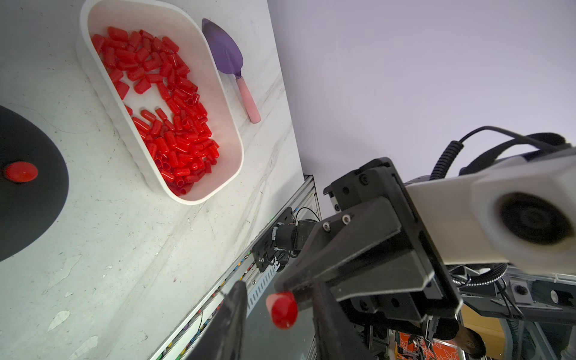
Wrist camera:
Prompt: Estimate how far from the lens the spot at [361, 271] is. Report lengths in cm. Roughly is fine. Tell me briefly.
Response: Somewhere near 11 centimeters.

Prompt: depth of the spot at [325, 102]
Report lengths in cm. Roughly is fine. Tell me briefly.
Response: Approximately 68 centimeters.

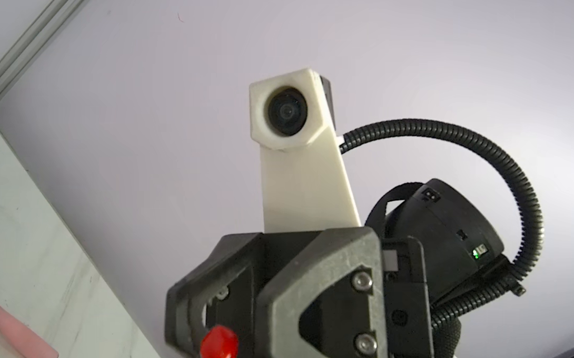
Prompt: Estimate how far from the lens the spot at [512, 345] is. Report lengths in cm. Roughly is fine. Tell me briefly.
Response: Somewhere near 67 centimeters.

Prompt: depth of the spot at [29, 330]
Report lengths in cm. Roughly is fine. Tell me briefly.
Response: Approximately 37 centimeters.

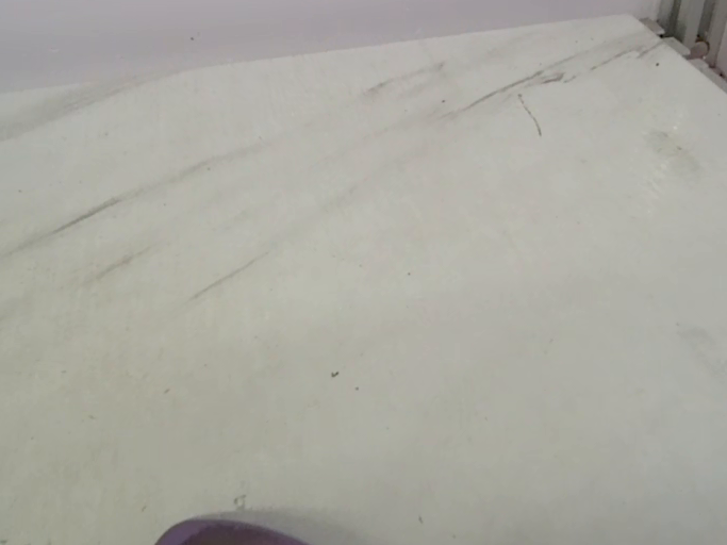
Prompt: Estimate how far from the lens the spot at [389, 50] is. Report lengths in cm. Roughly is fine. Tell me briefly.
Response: Somewhere near 41 centimeters.

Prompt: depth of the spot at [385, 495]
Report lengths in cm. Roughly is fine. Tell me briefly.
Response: Approximately 20 centimeters.

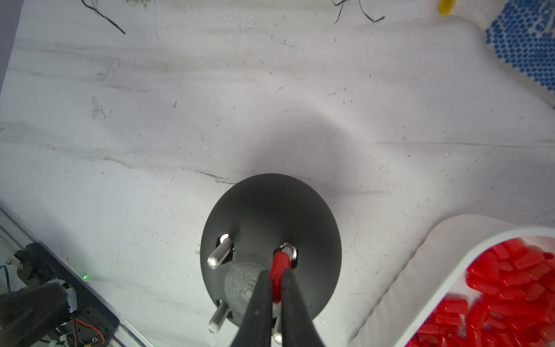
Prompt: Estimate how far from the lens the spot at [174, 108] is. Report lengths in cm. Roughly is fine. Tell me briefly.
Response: Somewhere near 25 centimeters.

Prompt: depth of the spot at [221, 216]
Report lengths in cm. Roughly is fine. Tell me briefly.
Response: Approximately 14 centimeters.

